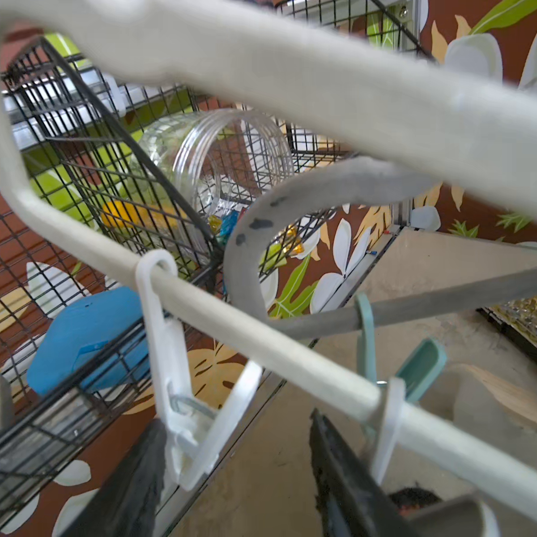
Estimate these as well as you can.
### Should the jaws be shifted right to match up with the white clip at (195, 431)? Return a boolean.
false

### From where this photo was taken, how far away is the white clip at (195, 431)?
approx. 9.0 centimeters

